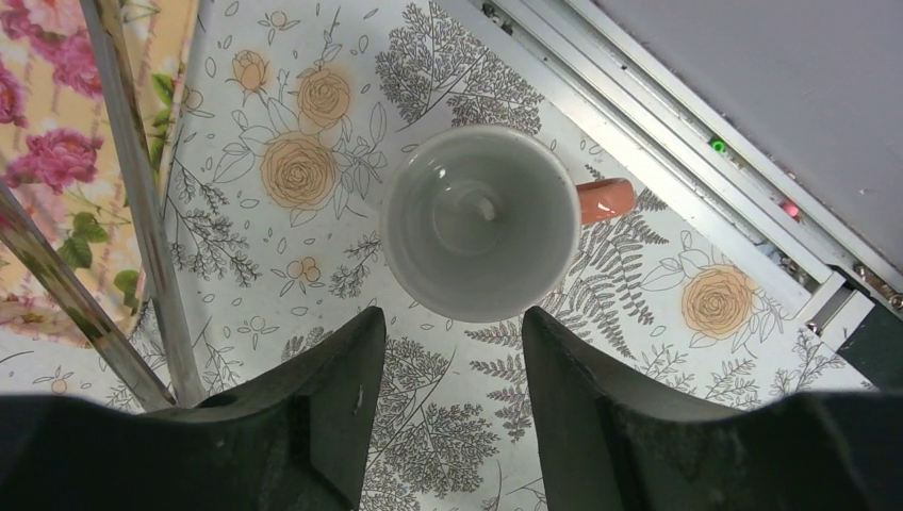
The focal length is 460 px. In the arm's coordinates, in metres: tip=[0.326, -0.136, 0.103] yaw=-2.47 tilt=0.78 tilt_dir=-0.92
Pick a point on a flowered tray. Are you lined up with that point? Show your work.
Flowered tray: pixel (58, 149)
Going straight down, the gripper lands at: (453, 310)
Error right in the image: about -0.199 m
Error up in the image: about 0.068 m
Image right, in the arm's axes = (cos(yaw), sin(yaw)) = (cos(-2.47), sin(-2.47)) = (-0.783, -0.622)
Image up, in the arm's axes = (-sin(yaw), cos(yaw)) = (0.622, -0.783)
Move = error right * image right + error up * image up = -0.199 * (-0.783, -0.622) + 0.068 * (0.622, -0.783) = (0.198, 0.071) m
Goal = tip + move = (0.326, -0.136) + (0.198, 0.071) = (0.524, -0.065) m
Length of the move = sqrt(0.198^2 + 0.071^2) = 0.210 m
Lined up (within 0.02 m)? 0.210 >= 0.02, so no
